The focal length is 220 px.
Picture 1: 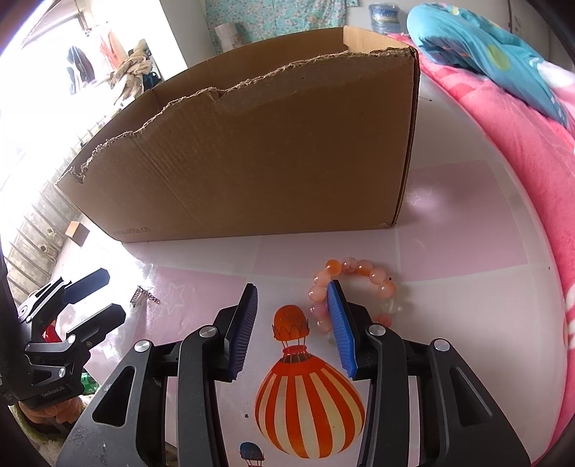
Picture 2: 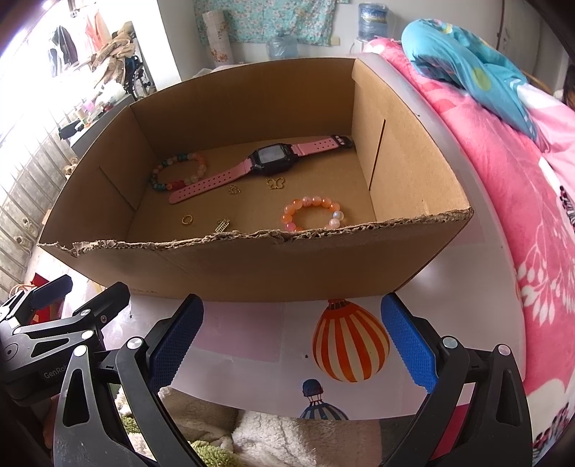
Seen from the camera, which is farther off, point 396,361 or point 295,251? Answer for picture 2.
point 396,361

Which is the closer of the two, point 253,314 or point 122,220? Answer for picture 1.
point 253,314

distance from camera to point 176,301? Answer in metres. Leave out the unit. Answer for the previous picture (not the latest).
0.147

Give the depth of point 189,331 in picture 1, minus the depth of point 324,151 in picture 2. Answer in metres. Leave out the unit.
-0.124

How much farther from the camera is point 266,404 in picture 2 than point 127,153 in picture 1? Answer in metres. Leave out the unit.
0.036

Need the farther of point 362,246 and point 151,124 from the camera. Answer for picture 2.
point 151,124

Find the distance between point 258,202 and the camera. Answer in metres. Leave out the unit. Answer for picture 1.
0.129

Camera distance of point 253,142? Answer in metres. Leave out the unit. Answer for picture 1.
0.092

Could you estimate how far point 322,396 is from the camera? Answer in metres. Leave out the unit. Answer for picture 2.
0.131

